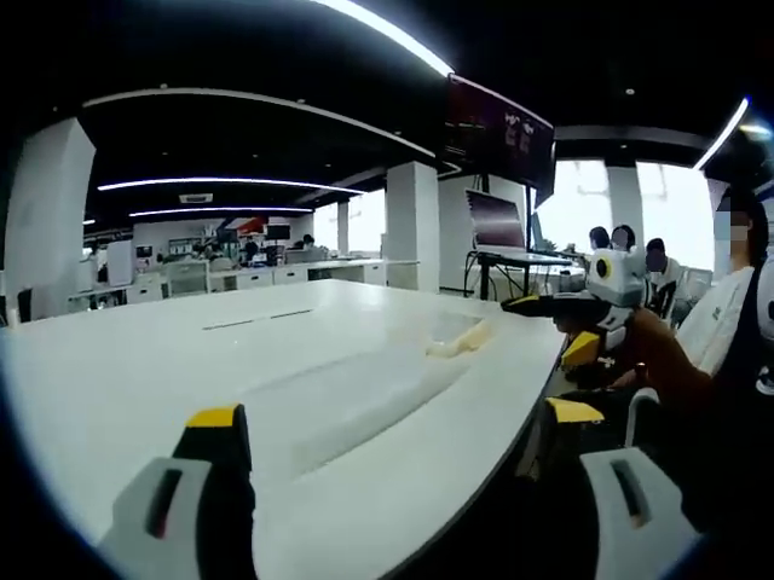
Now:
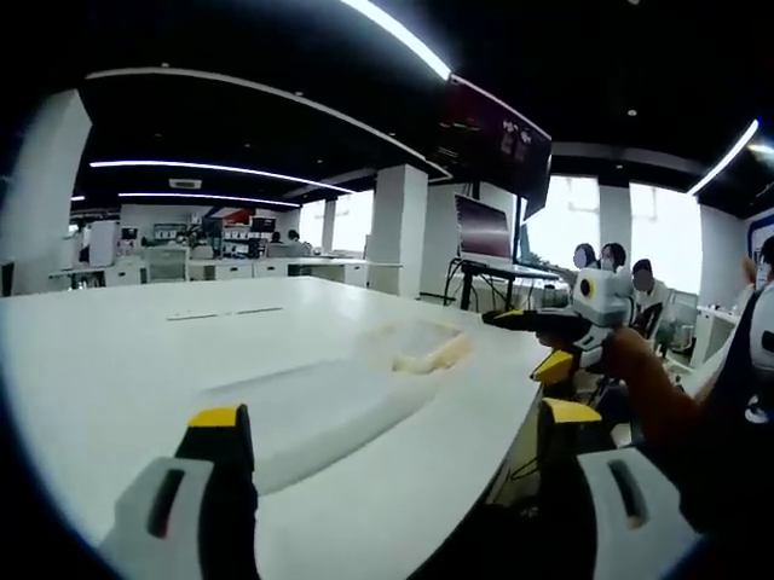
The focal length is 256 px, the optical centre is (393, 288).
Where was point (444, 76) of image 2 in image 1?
[444, 74]
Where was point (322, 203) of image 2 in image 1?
[334, 206]
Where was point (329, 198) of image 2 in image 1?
[341, 201]
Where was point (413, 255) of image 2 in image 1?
[429, 251]
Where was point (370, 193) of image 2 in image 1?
[381, 193]
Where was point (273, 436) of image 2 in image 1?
[325, 417]
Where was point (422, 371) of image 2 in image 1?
[449, 355]
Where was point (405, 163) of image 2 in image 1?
[414, 160]
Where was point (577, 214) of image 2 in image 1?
[587, 197]
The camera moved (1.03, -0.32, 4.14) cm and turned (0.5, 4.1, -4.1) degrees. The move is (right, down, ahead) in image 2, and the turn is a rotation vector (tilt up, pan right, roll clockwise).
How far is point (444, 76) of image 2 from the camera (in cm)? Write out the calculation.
In image 1: (444, 74)
Lens distortion: too large to triangulate
Depth by eye ~ 163.1 cm
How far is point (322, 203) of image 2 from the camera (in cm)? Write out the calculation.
In image 1: (334, 206)
Lens distortion: small
Without the rotation = (334, 206) rotated by (-0.5, -4.1, 4.1) degrees = (321, 202)
Disparity in x = 321 - 322 = -1 px, too small to triangulate
Depth by eye ~ 588.8 cm
